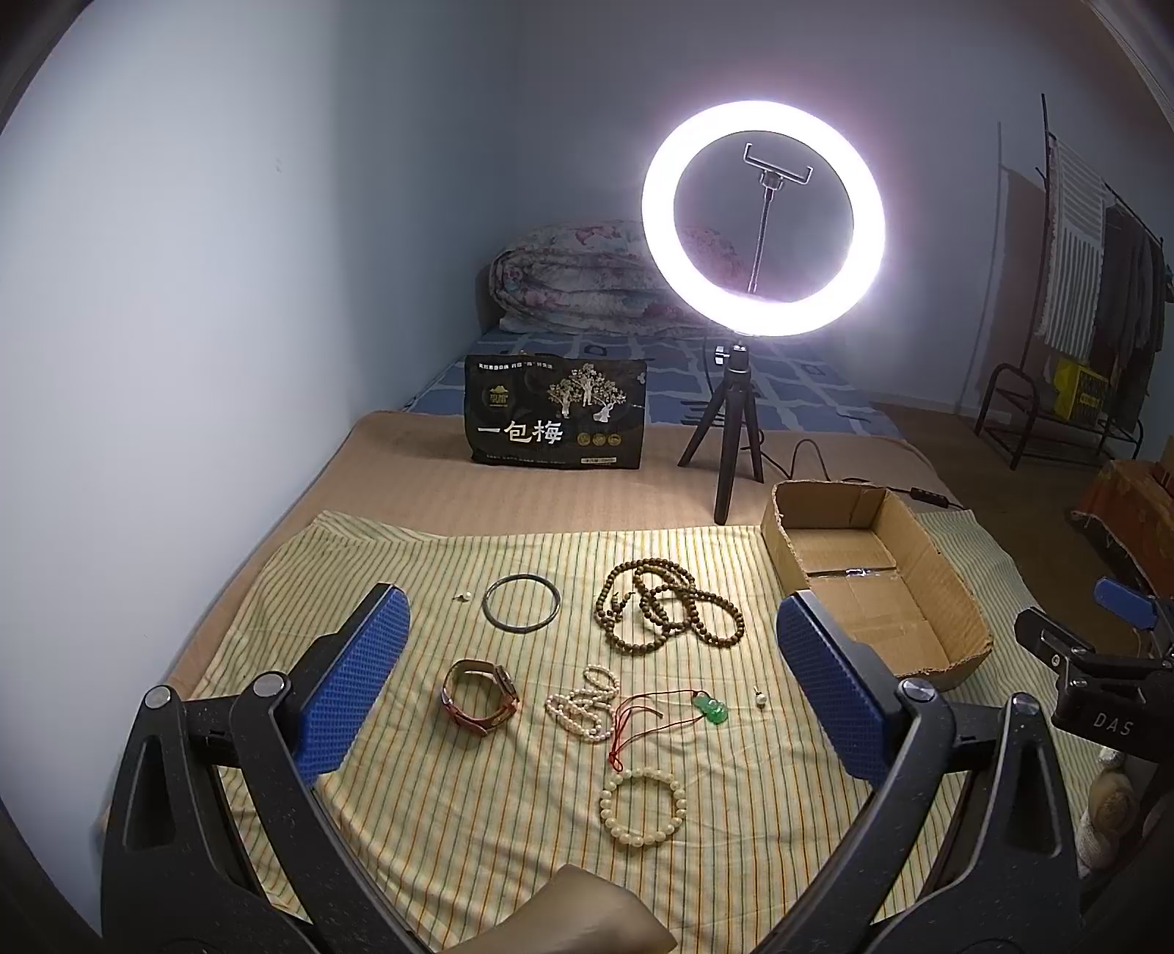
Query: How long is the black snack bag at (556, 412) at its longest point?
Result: 0.237 m.
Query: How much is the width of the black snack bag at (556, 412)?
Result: 0.147 m.
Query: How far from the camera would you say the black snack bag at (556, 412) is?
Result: 0.578 m.
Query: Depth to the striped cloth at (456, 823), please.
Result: 0.219 m.
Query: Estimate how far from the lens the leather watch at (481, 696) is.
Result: 0.311 m.
